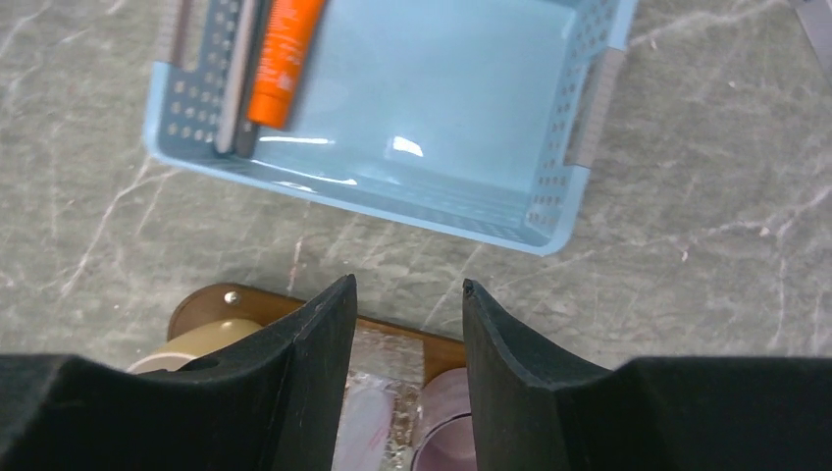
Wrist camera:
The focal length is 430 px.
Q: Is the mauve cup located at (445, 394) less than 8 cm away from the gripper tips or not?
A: no
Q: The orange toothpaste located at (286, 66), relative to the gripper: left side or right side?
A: left
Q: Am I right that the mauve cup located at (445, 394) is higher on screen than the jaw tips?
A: no
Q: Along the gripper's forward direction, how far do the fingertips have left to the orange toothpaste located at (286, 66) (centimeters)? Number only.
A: 23.3
